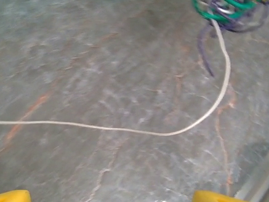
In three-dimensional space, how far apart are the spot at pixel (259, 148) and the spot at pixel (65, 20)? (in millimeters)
About 273 mm.
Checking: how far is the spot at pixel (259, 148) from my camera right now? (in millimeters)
About 311 mm.
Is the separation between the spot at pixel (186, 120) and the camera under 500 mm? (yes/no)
Yes.
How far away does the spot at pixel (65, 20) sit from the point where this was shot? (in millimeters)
About 249 mm.
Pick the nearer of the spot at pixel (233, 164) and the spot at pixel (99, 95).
The spot at pixel (99, 95).
